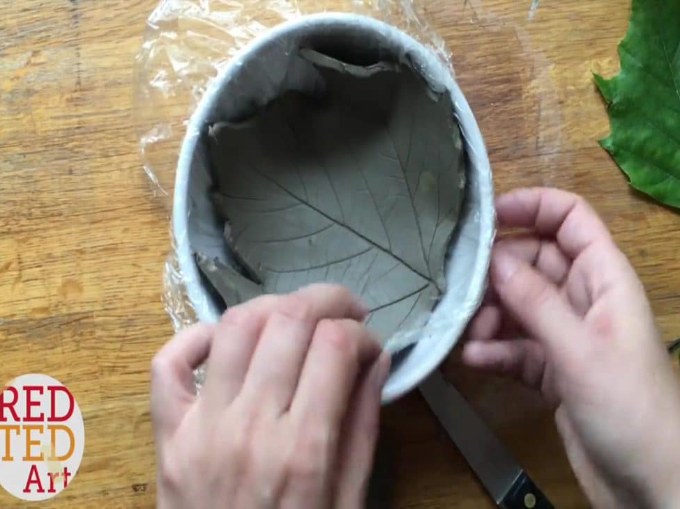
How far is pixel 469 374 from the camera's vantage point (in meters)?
0.50

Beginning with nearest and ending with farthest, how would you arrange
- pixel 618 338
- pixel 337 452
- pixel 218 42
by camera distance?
pixel 337 452, pixel 618 338, pixel 218 42

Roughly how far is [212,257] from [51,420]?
7.4 inches

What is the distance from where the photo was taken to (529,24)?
0.53m

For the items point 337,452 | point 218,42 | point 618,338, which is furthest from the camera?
point 218,42

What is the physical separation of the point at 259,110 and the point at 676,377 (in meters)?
0.32

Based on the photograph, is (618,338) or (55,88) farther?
(55,88)

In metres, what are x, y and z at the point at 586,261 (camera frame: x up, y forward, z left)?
(0.00, 0.44, -0.15)

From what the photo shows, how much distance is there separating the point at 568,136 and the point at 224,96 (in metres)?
0.26

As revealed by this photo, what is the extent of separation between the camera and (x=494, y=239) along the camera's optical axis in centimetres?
46

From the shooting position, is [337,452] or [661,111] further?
[661,111]

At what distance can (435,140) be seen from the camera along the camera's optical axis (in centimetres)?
43

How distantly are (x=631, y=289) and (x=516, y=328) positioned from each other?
0.31ft

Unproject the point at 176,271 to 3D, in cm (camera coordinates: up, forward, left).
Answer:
(-1, 49, 11)

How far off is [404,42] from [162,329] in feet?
0.85

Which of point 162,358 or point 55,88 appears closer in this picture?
point 162,358

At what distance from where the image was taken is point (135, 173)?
1.69ft

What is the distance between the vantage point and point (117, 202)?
1.68 feet

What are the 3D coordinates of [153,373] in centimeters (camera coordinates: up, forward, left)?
(-6, 35, 9)

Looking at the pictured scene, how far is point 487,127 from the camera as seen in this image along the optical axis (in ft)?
1.70

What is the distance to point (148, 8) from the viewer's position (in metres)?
0.52

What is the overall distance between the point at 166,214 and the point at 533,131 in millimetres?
276

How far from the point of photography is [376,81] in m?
0.44
